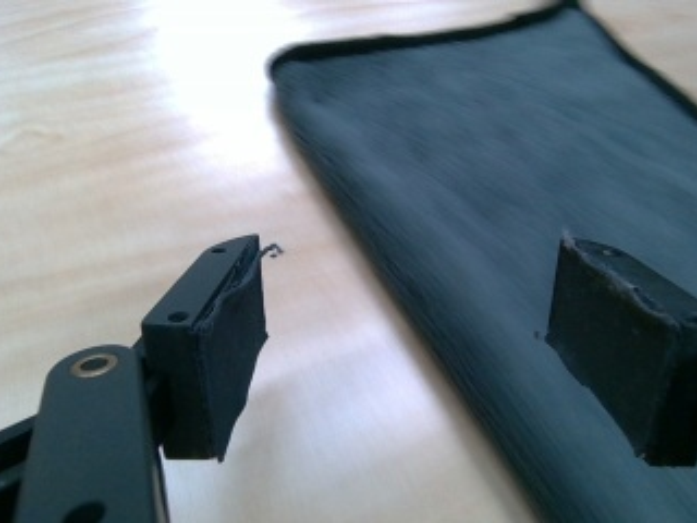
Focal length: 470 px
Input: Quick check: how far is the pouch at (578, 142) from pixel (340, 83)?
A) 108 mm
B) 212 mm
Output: A) 108 mm
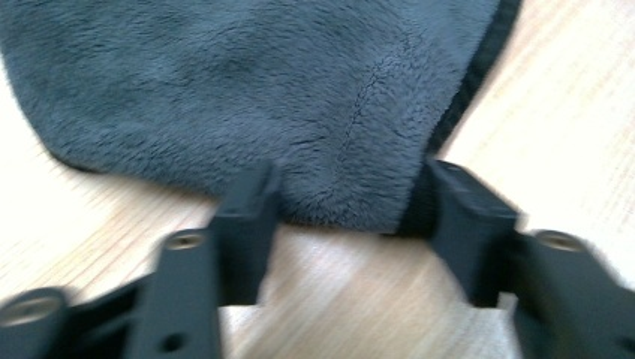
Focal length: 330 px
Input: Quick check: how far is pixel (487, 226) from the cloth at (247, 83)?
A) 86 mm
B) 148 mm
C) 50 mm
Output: A) 86 mm
